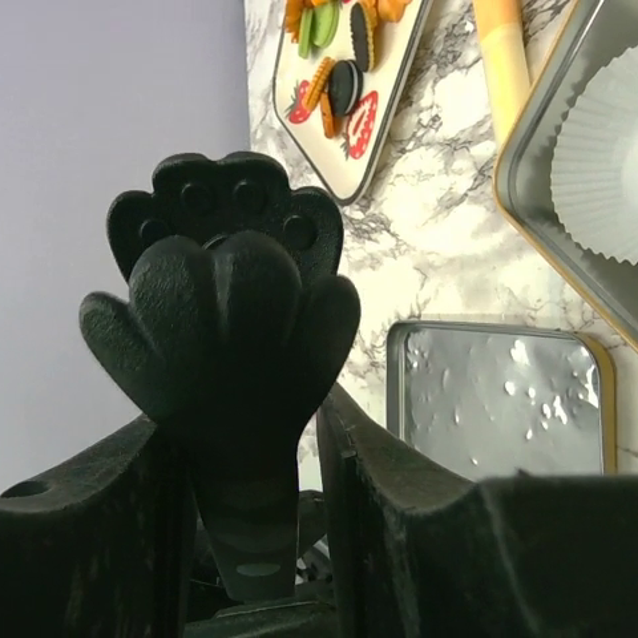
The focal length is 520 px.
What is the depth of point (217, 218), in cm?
9.0
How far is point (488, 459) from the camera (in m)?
0.318
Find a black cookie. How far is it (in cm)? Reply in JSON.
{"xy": [347, 76], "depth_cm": 43.3}
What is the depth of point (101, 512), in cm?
6.4
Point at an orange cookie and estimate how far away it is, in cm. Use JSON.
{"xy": [320, 79], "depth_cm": 45.2}
